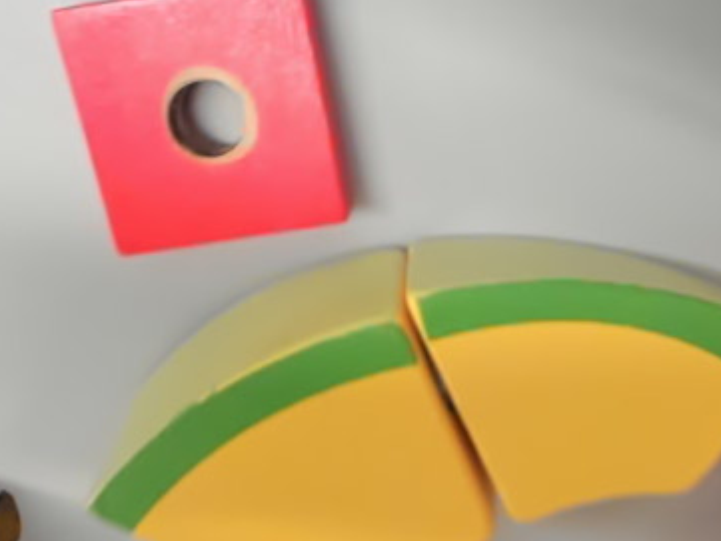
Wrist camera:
Could you work out the distance between the spot at (602, 238) and the spot at (660, 494)?
(A) 4 cm
(B) 8 cm
(C) 1 cm
(D) 2 cm
(A)
Estimate, in the real 3D scene, the distance from the spot at (306, 86) to the spot at (32, 322).
(A) 18 cm
(B) 10 cm
(C) 6 cm
(C)
What depth would a depth sensor at the camera report for the spot at (32, 322)?
(A) 17 cm
(B) 9 cm
(C) 31 cm
(D) 57 cm
(A)
Based on this photo, what's the distance between the spot at (240, 120) and the spot at (370, 454)?
(A) 2 cm
(B) 5 cm
(C) 22 cm
(D) 10 cm
(B)
How far from the camera would you say the spot at (602, 238) is?
(A) 26 cm
(B) 15 cm
(B)
What depth does the camera see the spot at (240, 120) at?
(A) 15 cm
(B) 22 cm
(A)
